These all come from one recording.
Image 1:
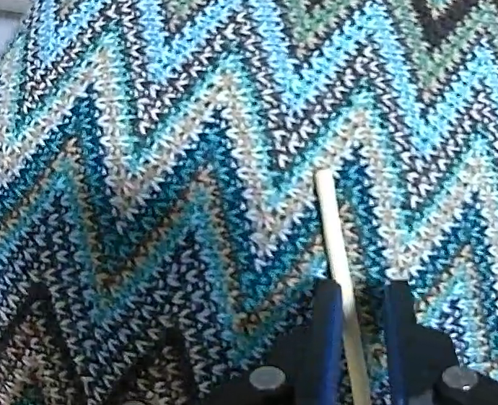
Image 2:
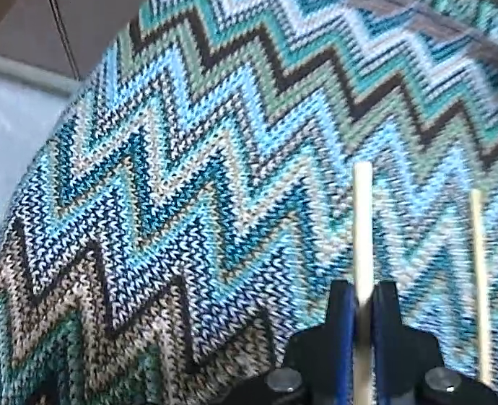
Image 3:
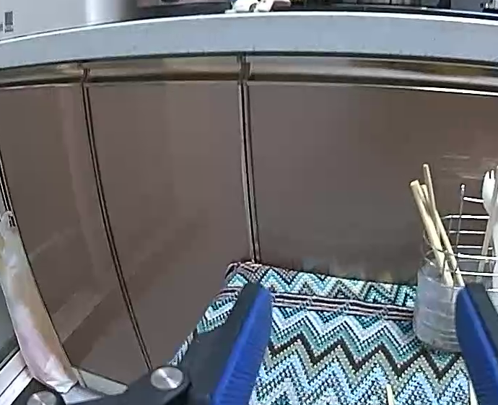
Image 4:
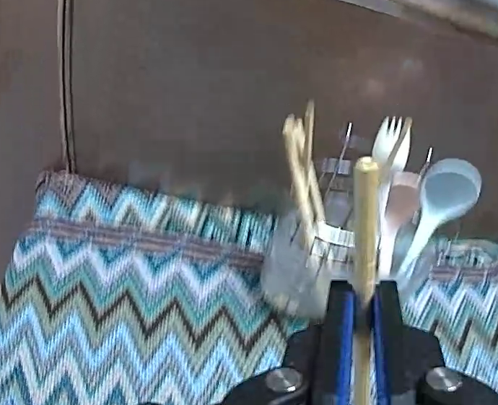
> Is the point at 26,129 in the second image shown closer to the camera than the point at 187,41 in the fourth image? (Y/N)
N
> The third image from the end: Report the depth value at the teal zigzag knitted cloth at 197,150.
8.9 inches
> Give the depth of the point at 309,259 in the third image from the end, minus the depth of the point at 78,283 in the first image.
3.4 inches
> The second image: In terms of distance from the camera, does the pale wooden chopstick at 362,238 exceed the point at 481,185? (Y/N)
N
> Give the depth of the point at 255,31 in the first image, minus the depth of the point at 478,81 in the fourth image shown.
-8.7 inches
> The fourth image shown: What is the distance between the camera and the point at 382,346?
3.6 inches
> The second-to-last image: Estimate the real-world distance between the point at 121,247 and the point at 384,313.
17.1 inches
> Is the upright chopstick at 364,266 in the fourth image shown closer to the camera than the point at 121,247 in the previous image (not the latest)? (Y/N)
Y
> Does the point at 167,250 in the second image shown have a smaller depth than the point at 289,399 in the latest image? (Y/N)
N
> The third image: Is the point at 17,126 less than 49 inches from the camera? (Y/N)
Y
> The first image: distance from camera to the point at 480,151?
5.4 inches
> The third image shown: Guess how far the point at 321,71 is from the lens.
18.9 inches
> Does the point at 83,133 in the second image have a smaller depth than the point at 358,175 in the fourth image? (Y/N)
N
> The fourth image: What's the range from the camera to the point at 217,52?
14.3 inches
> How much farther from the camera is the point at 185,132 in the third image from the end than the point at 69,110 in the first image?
3.8 inches
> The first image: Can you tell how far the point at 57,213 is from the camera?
5.1 inches
